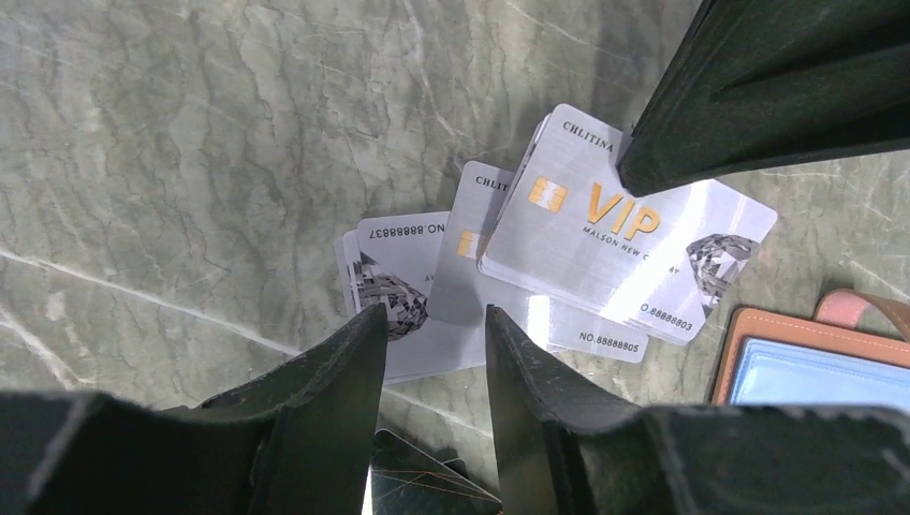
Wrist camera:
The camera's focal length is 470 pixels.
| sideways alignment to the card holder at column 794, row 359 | 0.15 meters to the right |
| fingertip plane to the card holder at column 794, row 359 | 0.01 meters |
